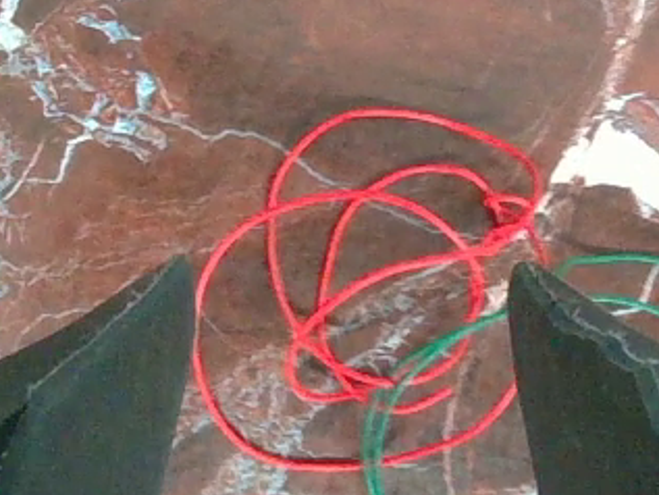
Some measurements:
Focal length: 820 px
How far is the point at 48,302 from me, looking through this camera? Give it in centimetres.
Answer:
21.4 cm.
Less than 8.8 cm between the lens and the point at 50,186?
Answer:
No.
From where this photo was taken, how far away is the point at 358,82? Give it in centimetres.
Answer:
22.5 cm.
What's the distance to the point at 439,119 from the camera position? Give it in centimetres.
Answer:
23.1 cm.
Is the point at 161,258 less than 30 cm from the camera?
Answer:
Yes.
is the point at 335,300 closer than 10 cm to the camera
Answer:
No.
